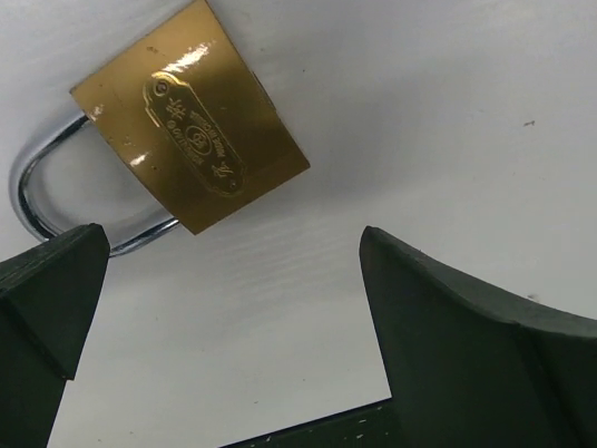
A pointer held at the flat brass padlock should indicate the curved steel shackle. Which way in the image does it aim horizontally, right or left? Left
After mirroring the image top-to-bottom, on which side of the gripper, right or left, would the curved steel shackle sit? Left
